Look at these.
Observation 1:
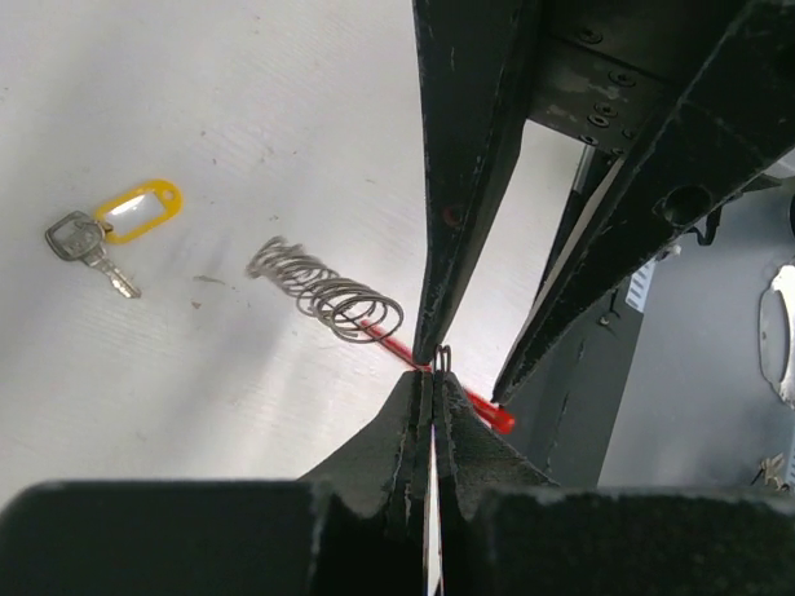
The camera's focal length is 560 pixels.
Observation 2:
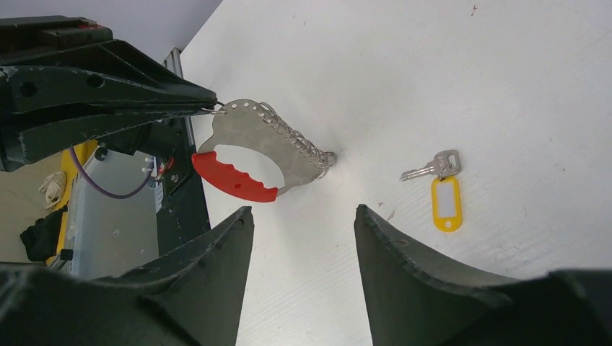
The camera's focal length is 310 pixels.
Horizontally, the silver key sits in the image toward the right.
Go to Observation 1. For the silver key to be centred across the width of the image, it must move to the right.
